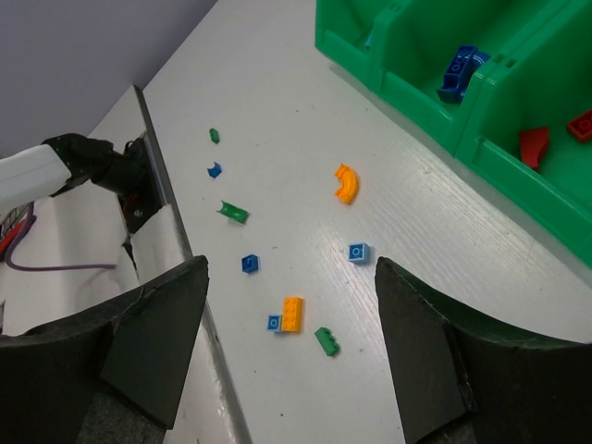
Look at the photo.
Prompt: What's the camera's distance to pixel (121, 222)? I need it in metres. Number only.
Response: 0.622

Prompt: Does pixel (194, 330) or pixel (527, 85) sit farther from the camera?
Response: pixel (527, 85)

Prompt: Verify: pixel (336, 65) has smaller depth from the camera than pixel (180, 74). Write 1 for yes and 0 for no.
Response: 1

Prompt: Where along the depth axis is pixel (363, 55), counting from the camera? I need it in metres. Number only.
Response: 0.362

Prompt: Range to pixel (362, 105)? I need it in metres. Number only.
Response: 0.400

